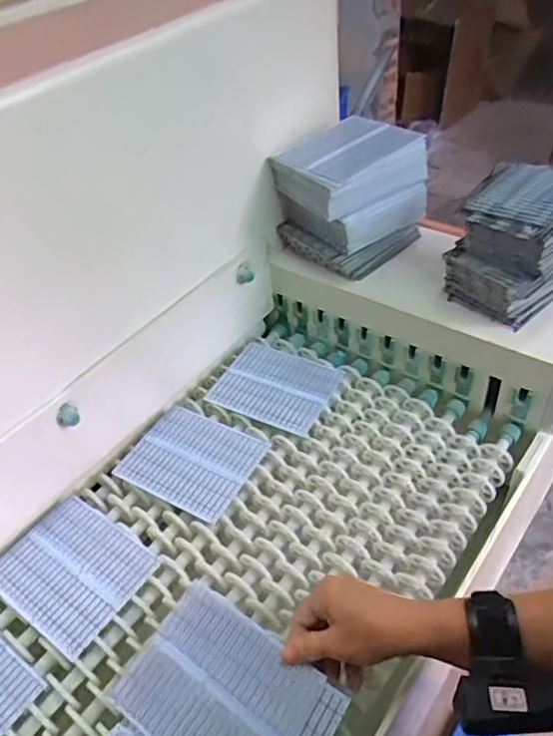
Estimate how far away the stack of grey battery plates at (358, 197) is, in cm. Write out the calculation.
Edges: (352, 115), (352, 280)
Real size ≈ 21.7 cm
Apparent size = 280 − 115 = 165 px
Focal length ≈ 590 px
Distance from the camera = focal length × real size / apparent size = 590 × 21.7 / 165 = 77.6 cm
